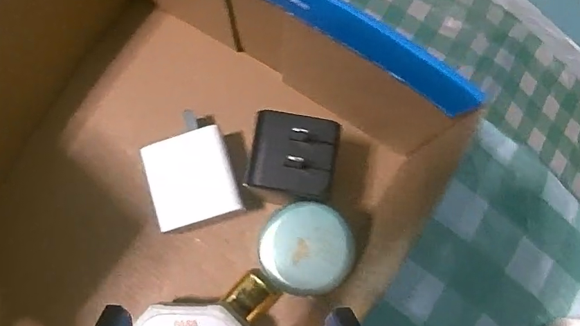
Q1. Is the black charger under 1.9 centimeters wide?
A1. No.

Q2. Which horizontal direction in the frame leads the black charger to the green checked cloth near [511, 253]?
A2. Right.

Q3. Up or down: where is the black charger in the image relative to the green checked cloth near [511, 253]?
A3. Up.

